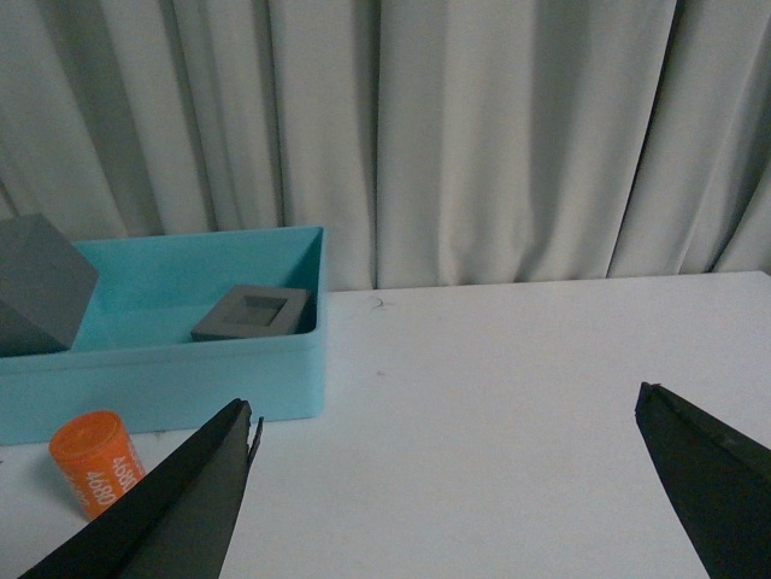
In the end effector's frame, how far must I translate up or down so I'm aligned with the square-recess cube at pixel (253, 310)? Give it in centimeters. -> It's 18.8 cm down.
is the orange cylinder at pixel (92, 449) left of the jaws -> yes
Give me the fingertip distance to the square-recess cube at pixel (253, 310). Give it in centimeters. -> roughly 41.3 cm
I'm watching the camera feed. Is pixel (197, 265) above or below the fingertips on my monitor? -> In the picture, pixel (197, 265) is above the fingertips.
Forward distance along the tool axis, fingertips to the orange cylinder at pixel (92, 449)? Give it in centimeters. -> 15.1 cm along the approach axis.
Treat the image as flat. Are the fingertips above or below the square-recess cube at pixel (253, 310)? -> The fingertips appear below the square-recess cube at pixel (253, 310) in the image.
